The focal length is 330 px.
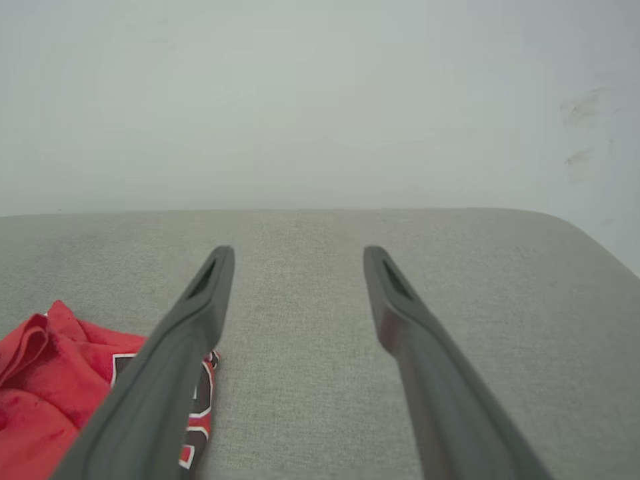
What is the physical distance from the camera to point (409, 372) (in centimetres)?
7.6

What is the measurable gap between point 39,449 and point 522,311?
0.401 m

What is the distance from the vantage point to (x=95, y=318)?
312mm

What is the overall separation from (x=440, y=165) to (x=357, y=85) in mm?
220

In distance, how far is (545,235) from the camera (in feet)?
1.471

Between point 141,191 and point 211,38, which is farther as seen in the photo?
point 141,191

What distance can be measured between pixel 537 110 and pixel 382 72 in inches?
10.97

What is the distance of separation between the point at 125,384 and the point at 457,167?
67.5 cm

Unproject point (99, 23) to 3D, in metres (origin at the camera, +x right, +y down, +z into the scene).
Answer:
(-0.383, -0.380, 0.522)

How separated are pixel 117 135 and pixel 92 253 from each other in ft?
1.103

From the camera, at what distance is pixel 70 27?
0.525m

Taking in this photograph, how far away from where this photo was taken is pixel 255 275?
0.364 meters

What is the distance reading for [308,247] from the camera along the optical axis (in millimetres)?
416

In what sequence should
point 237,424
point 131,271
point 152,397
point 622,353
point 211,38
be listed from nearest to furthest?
point 152,397 → point 237,424 → point 622,353 → point 131,271 → point 211,38

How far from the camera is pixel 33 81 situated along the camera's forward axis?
57.5 cm

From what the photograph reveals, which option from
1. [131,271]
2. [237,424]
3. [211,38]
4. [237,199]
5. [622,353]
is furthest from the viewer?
[237,199]

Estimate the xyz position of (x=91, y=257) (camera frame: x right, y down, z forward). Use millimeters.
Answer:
(-300, 23, 405)

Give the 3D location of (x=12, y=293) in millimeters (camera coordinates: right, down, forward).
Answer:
(-358, 63, 344)

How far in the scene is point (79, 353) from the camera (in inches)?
9.50

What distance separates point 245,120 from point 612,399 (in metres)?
0.612

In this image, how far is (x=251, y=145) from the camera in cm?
62.8

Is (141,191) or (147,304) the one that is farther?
(141,191)

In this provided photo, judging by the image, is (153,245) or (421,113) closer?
(153,245)
